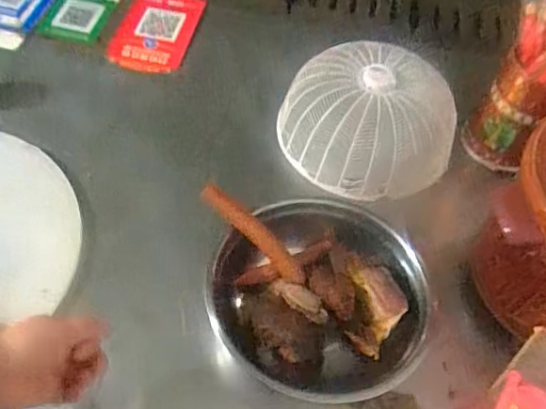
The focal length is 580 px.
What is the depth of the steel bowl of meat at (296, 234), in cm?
64.6
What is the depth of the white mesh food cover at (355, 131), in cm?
78.6
